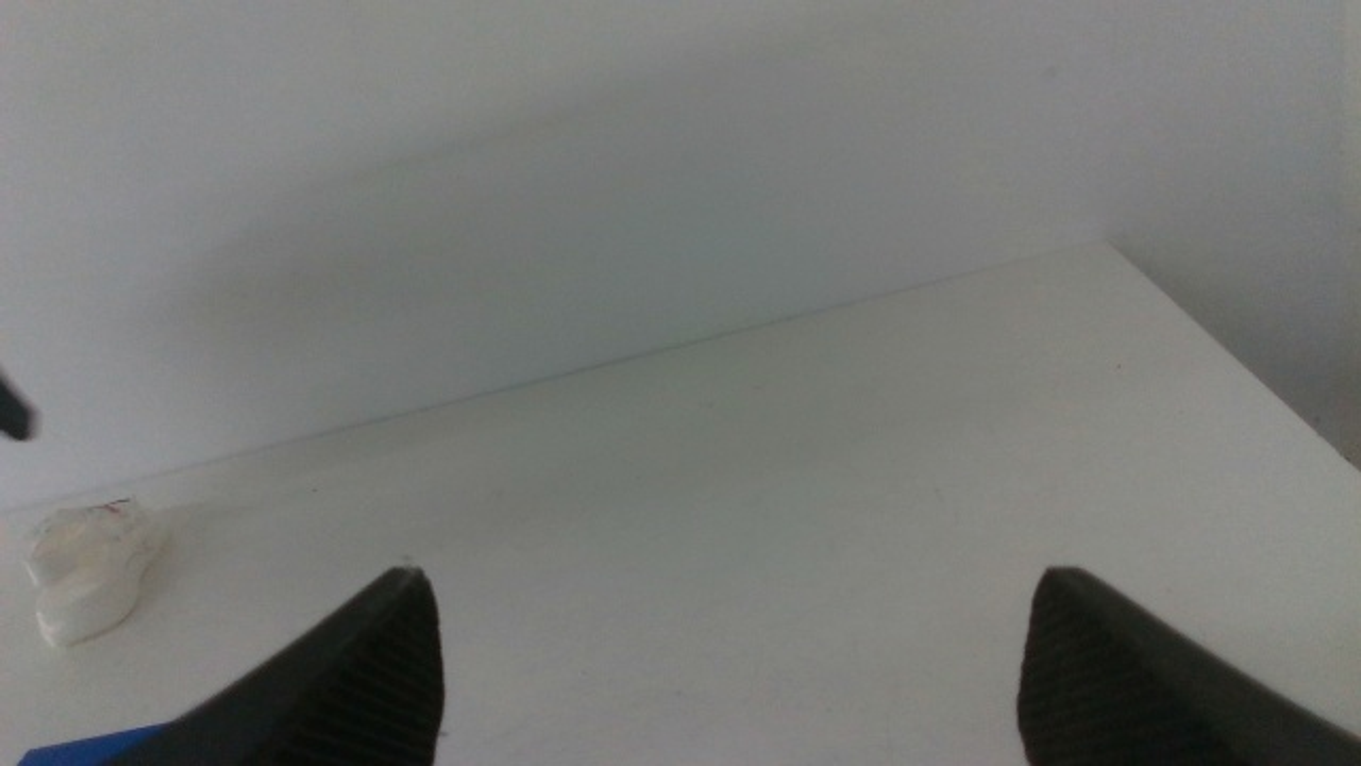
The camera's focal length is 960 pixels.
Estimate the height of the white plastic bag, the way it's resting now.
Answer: 1.9 inches
